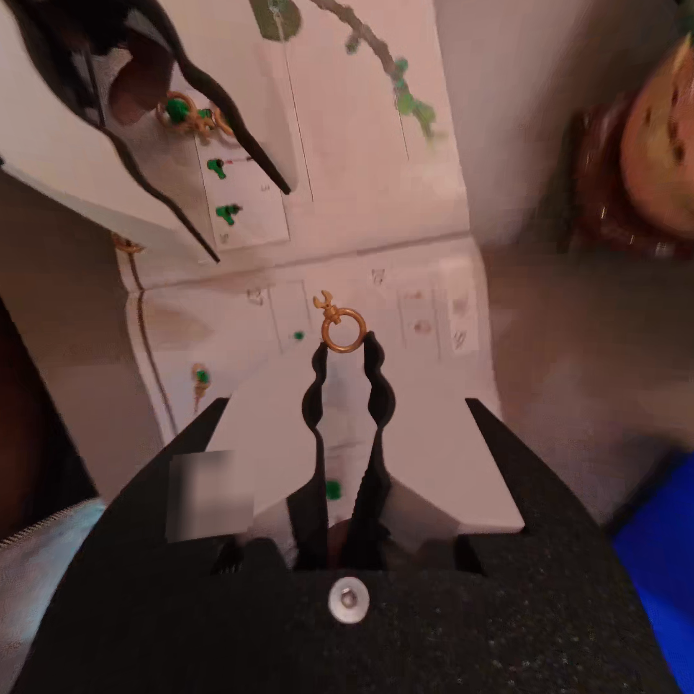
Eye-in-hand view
Seen from the camera, the point at <605, 13> lies at a depth of 7.3 inches.
The range from the camera to the point at <504, 225> is 7.2 inches.
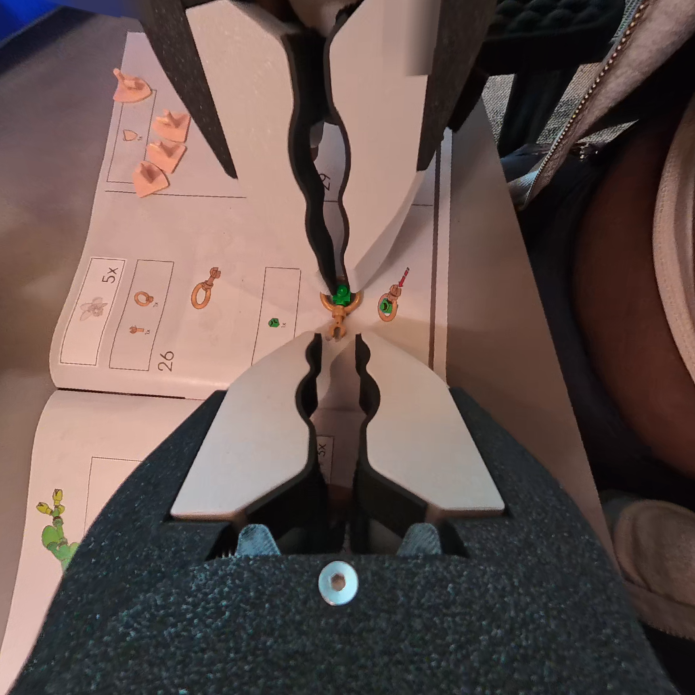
Seen from the camera, the point at <10, 21> lies at a depth of 6.4 inches.
The range from the camera to the point at <329, 59> is 3.5 inches.
